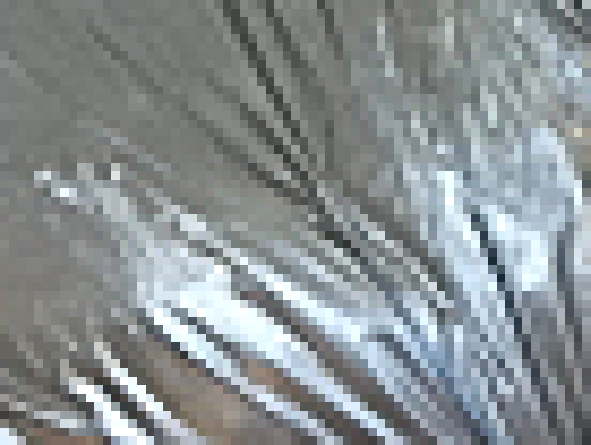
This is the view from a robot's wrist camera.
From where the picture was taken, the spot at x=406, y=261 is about 0.122 metres away.
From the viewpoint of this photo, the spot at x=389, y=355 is 0.119 metres away.
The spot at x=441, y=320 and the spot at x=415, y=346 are 0.006 metres apart.
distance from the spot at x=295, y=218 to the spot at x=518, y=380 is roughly 0.043 metres
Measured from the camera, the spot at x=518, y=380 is 0.119 metres away.
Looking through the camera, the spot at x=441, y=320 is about 0.120 metres away.
